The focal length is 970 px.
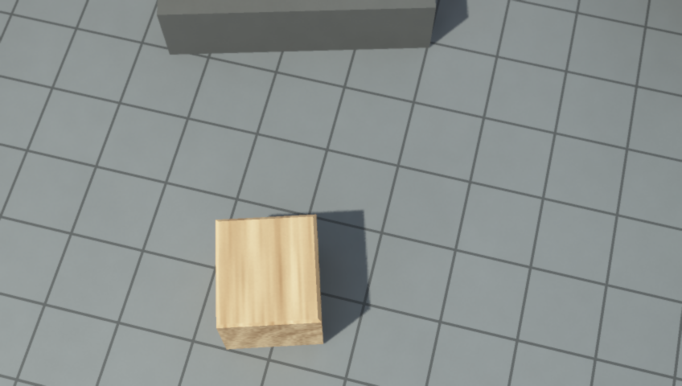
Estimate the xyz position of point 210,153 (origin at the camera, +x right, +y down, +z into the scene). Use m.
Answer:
(-0.049, -0.015, 0.361)

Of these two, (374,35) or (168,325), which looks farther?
(374,35)

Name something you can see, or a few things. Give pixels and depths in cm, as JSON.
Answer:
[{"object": "block", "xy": [268, 281], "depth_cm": 30.9}]

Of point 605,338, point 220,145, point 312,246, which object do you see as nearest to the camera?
point 312,246

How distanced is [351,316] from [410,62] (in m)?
0.10

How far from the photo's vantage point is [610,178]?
1.171ft

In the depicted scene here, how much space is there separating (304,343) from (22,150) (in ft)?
0.42

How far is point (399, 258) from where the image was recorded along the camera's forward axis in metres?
0.35

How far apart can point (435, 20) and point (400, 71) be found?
0.03m

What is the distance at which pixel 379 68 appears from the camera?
0.37 meters

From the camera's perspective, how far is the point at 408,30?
365mm

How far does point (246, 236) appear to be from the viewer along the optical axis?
1.034ft

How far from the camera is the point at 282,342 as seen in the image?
12.92 inches

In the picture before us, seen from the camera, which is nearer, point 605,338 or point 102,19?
point 605,338

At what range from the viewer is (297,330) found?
0.31m

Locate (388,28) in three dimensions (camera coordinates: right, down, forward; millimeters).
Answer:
(18, -62, 364)

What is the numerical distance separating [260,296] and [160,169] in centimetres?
7.7

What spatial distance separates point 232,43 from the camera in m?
0.37
